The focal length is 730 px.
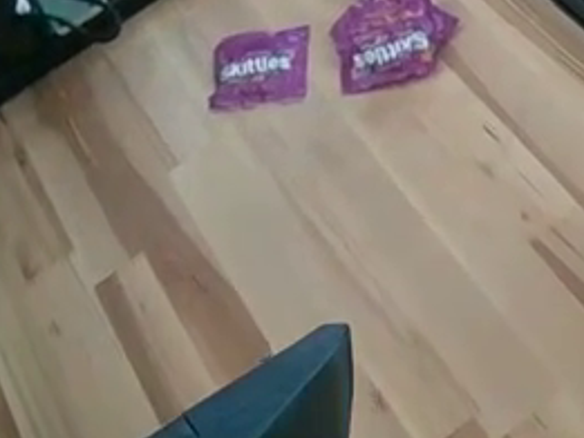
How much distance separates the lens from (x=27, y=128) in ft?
2.230

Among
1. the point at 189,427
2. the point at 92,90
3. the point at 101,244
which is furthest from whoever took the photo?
the point at 92,90

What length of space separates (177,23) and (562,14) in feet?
1.089

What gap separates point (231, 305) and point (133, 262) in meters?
0.092

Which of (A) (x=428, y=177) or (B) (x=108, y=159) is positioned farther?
(B) (x=108, y=159)

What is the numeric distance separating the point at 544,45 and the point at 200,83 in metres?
0.282

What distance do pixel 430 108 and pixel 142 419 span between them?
0.295 metres

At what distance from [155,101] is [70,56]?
4.36 inches

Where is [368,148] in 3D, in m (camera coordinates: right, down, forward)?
(0.057, -0.052, 0.539)

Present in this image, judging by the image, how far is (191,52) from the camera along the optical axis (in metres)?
0.648

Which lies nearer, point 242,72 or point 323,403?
point 323,403

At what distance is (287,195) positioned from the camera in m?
0.548

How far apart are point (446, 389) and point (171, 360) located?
0.194 m

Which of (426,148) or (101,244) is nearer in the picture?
(426,148)

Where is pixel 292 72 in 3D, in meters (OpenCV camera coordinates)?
(0.003, -0.117, 0.597)

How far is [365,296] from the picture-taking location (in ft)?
1.605

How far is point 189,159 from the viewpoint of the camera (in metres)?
0.598

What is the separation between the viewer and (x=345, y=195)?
529mm

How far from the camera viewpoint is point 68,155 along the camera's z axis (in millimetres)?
648

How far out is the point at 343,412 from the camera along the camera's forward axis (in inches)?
3.90

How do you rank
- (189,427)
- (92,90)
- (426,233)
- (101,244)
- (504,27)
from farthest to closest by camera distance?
(92,90)
(101,244)
(504,27)
(426,233)
(189,427)

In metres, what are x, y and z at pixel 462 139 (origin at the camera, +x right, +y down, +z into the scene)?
(0.122, -0.058, 0.512)

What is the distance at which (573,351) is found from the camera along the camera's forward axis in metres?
0.418
